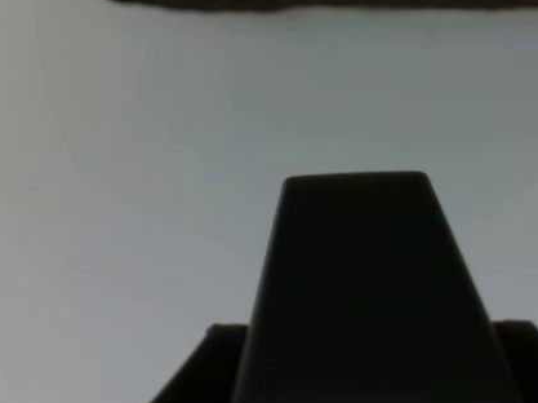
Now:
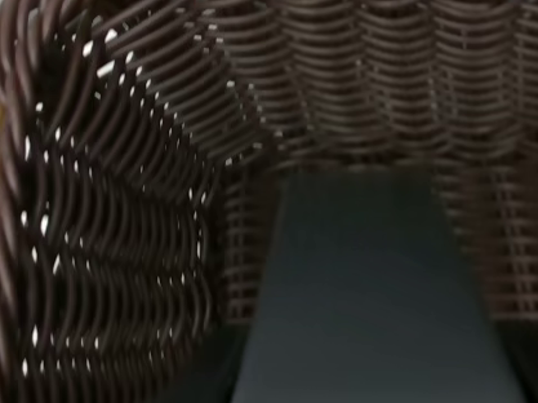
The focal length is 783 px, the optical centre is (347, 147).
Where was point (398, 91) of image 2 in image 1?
out of view
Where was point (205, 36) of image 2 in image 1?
out of view
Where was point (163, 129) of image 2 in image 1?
out of view
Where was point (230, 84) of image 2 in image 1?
out of view
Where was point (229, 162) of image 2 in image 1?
out of view
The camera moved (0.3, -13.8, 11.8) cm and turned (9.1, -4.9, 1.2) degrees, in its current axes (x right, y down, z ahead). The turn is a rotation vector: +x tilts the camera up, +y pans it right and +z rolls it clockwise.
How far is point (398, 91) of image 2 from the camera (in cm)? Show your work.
Match in image 1: out of view, so can't triangulate
Estimated depth ≈ 24.2 cm
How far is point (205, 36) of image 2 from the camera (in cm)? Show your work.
Match in image 1: out of view, so can't triangulate
Estimated depth ≈ 22.2 cm
